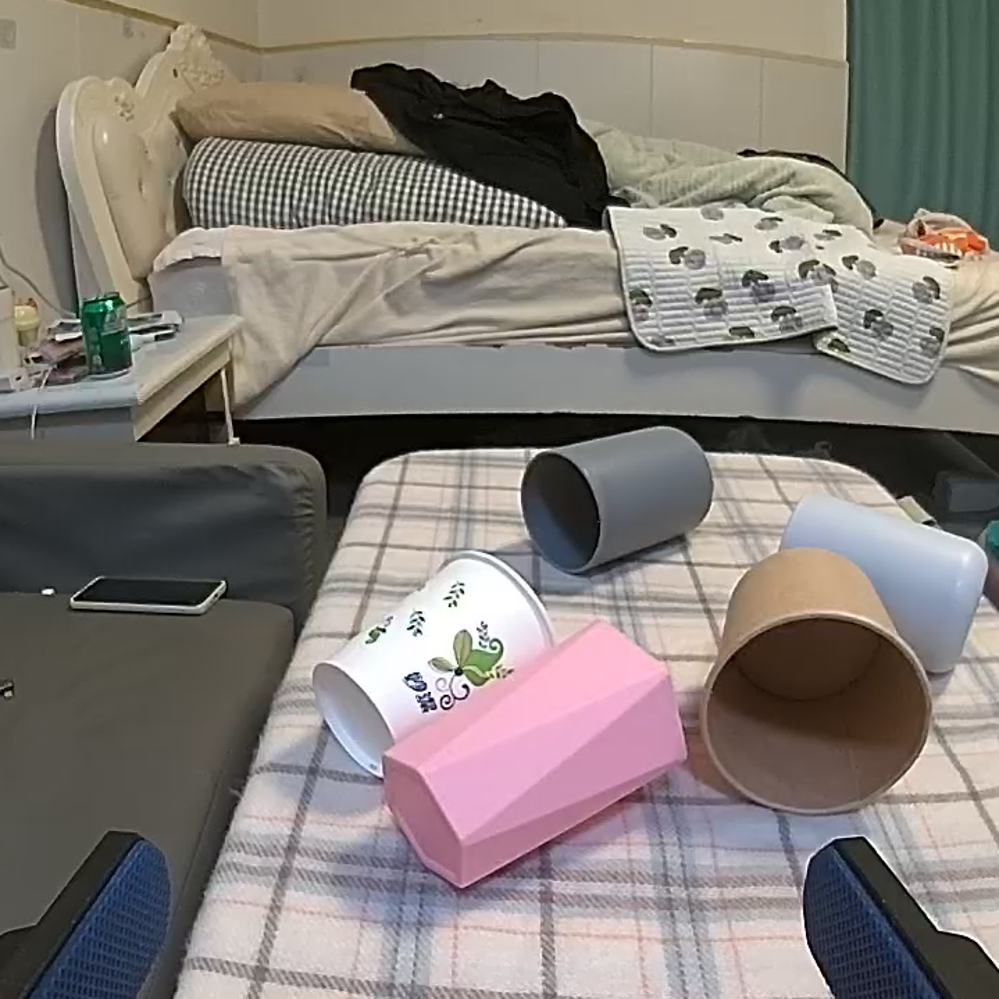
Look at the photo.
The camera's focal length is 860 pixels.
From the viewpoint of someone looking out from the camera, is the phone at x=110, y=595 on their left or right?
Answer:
Left.
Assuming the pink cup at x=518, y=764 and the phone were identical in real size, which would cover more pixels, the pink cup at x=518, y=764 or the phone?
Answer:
The pink cup.
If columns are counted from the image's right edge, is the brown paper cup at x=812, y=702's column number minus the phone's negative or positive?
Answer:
Negative.
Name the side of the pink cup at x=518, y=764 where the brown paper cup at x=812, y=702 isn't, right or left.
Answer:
Left.
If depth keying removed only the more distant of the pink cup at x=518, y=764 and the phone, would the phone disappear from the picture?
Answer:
Yes.
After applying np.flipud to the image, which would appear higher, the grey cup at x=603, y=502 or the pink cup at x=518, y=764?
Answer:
The pink cup.
